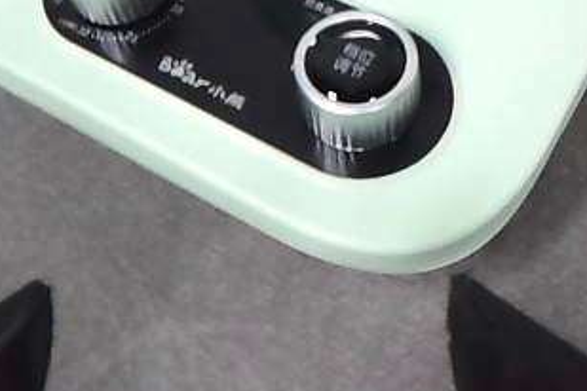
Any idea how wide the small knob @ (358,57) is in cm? 3 centimetres
